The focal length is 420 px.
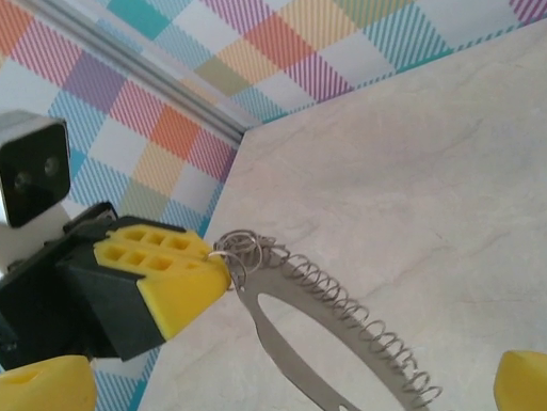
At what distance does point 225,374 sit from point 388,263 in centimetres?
29.0

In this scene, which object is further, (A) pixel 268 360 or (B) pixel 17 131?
(A) pixel 268 360

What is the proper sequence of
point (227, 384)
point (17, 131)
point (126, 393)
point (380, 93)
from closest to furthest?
1. point (17, 131)
2. point (227, 384)
3. point (380, 93)
4. point (126, 393)

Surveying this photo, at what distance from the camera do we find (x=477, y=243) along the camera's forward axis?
38.8cm

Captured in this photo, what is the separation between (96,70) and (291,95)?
0.37 m

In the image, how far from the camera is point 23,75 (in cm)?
72.5

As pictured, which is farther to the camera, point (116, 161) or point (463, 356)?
point (116, 161)

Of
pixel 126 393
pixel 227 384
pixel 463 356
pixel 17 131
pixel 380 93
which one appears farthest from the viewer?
pixel 126 393

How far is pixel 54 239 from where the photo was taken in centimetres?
21.8

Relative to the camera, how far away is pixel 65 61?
2.511 ft

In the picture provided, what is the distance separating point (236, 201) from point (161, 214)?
0.17 metres

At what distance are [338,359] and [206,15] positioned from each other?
21.10 inches

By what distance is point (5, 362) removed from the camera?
0.627 ft

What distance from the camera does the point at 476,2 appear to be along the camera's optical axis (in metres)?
0.48

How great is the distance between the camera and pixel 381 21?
55.3 cm

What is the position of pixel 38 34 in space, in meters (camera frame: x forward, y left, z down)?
(0.743, 0.407, -0.296)

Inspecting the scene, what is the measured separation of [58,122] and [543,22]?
0.49 metres

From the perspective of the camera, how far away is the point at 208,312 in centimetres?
69.5

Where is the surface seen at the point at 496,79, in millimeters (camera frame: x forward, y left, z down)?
(461, -249, -140)

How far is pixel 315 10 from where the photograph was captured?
575 millimetres

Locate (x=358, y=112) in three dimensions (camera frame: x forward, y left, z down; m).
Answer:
(0.630, -0.129, -0.139)

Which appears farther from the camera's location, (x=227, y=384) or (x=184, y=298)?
(x=227, y=384)

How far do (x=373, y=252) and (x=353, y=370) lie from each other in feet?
0.44
